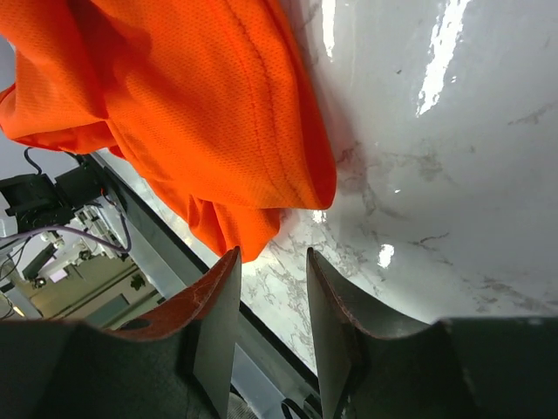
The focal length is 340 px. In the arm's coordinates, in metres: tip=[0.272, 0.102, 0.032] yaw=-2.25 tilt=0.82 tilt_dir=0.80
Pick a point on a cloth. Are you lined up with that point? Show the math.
Cloth: pixel (193, 89)
Spot straight below the gripper: (311, 228)
Offset right in the image ≈ -0.040 m
Offset up in the image ≈ 0.064 m
Image right, in the arm's axes = (cos(yaw), sin(yaw)) = (cos(-2.25), sin(-2.25)) = (-0.628, -0.778)
Image up, in the arm's axes = (-sin(yaw), cos(yaw)) = (0.778, -0.628)
Move = offset right · image right + offset up · image up = -0.040 · (-0.628, -0.778) + 0.064 · (0.778, -0.628) = (0.075, -0.009) m
Target = tip + move = (0.272, 0.102) + (0.075, -0.009) = (0.347, 0.093) m
Length of the move = √(0.075² + (-0.009)²) = 0.076 m
Lined up (within 0.02 m)? 0.076 ≥ 0.02, so no
